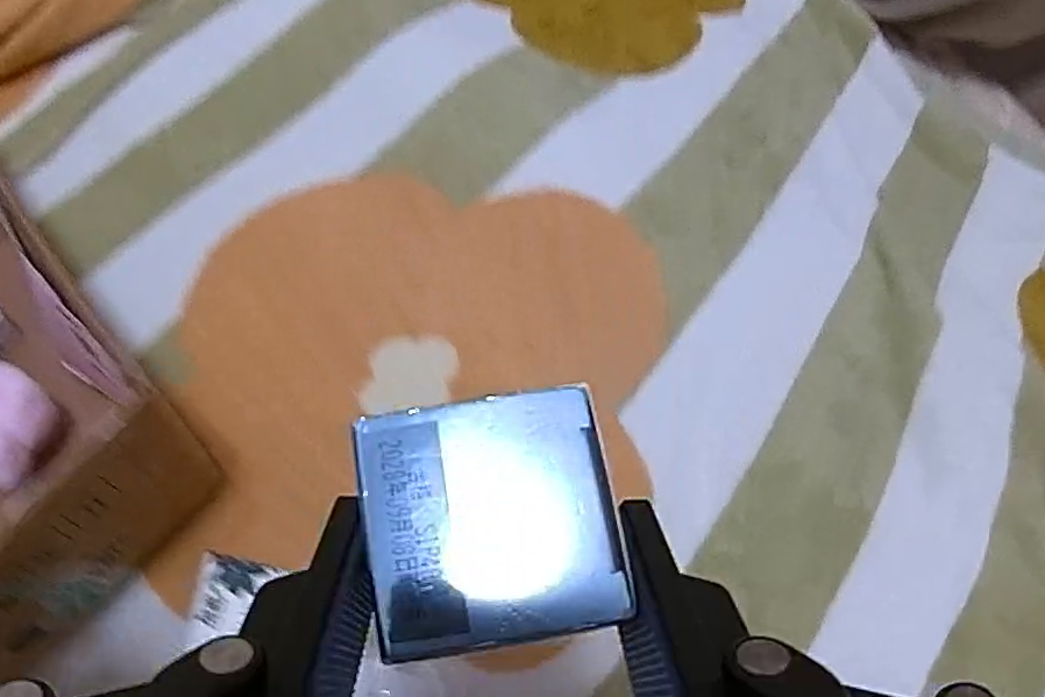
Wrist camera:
Operator: In the camera's frame, what displacement brings the cardboard box at (x=87, y=532) to where the small box at (x=493, y=519) is? Give left/right, up/down and forward/back. [cm] No need to be exact.
Robot: Right: 15 cm, up: 5 cm, back: 13 cm.
Operator: Check this for me: is the small box at (x=493, y=519) wider than 2 cm? Reply YES or NO.
Robot: YES.
